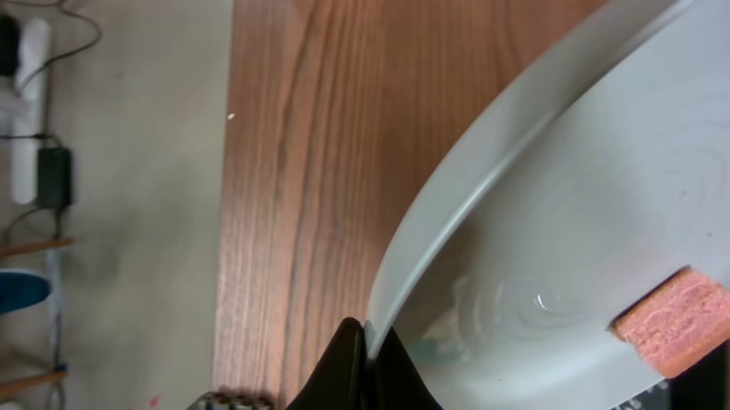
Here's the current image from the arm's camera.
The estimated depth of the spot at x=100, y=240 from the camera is 1.21 meters.
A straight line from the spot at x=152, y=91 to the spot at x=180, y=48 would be 0.17 meters long.
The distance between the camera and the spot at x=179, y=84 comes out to 1.22 meters.
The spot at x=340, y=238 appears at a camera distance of 0.33 meters.
